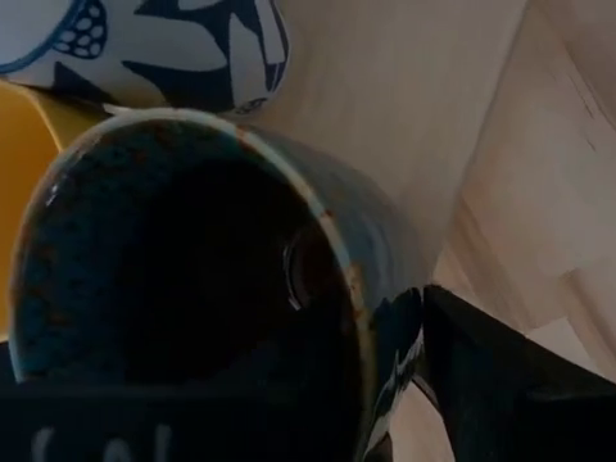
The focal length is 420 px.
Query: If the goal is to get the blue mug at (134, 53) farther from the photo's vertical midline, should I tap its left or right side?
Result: right
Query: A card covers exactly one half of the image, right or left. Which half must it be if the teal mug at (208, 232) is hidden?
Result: left
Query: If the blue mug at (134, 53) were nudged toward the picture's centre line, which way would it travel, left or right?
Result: right
